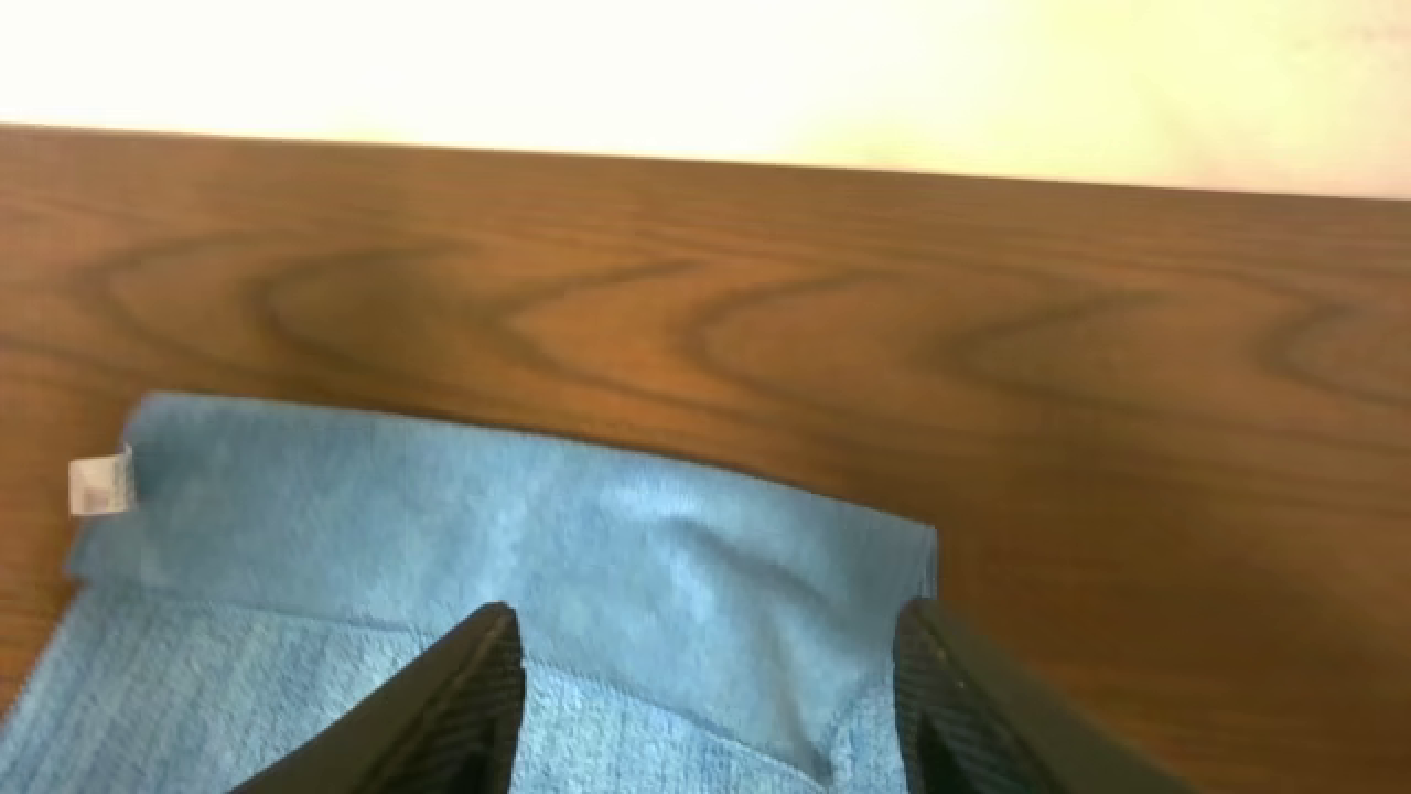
Query: The small white sewn-in label stays put; if you carried the cloth at column 708, row 587 there, would you move it right or left across the image?
Result: left
Query: Is the width of the small white sewn-in label under 2 inches?
Result: Yes.
